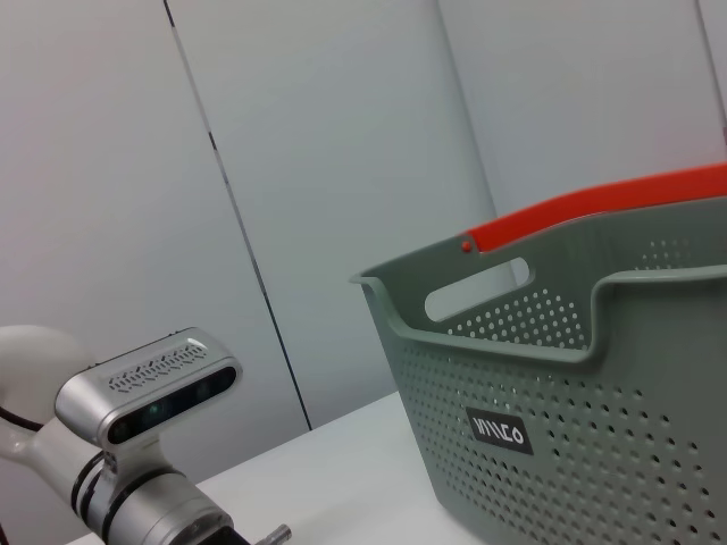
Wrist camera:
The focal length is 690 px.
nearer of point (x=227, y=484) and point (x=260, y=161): point (x=227, y=484)
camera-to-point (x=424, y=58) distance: 89.7 centimeters
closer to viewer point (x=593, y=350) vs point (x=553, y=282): point (x=593, y=350)
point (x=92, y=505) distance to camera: 41.1 centimeters
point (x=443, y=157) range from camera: 91.7 centimeters
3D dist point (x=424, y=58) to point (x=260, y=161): 25.3 centimeters
